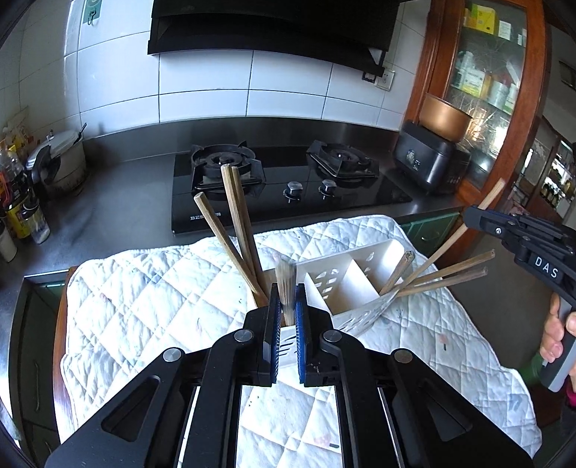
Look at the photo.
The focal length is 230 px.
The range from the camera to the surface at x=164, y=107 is 0.637 m.
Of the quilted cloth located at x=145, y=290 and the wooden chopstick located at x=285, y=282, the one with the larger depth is the quilted cloth.
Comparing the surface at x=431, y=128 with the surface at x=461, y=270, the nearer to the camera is the surface at x=461, y=270.
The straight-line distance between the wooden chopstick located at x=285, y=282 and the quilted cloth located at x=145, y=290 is 0.302 m.
